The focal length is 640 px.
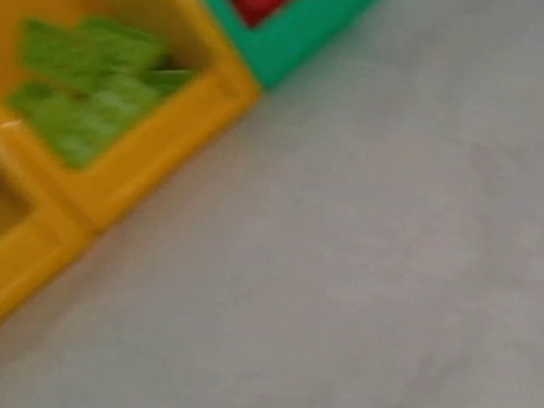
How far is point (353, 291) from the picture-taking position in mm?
315

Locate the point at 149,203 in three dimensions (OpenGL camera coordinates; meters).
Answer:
(-0.068, 0.000, -0.371)

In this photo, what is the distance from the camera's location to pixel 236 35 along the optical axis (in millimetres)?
360

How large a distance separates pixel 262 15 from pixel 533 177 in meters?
0.191

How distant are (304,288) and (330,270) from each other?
0.017 meters

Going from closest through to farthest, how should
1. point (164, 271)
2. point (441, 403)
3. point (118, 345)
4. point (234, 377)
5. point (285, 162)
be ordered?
point (441, 403), point (234, 377), point (118, 345), point (164, 271), point (285, 162)

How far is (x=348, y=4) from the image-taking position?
39.7 cm

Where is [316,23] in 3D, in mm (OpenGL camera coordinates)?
(27, 105, -387)

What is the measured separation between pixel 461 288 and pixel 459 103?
126mm

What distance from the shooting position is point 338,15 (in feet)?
1.293

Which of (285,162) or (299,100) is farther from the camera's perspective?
(299,100)

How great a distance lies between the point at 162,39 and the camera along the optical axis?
0.388 meters

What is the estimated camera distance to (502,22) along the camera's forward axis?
415mm

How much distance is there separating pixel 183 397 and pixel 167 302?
5.3 centimetres

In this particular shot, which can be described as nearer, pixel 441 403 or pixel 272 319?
pixel 441 403

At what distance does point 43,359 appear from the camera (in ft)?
1.057

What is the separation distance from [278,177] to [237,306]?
8.3 cm

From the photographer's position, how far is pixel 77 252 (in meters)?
0.327

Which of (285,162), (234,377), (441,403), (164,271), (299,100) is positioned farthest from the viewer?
(299,100)

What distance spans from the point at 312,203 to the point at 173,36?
0.403 feet

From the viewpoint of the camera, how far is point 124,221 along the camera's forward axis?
0.366m

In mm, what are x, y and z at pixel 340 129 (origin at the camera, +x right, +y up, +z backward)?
(41, 43, -381)
